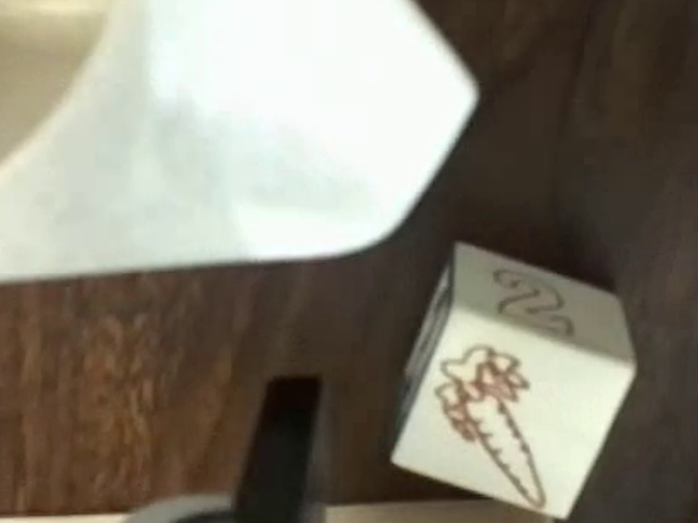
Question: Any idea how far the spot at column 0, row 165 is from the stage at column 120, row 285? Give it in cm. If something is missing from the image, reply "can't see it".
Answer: can't see it

Question: Figure out the depth difference between the spot at column 590, row 84 and the closer spot at column 184, row 192
Give it in cm.
Answer: Approximately 8.2cm

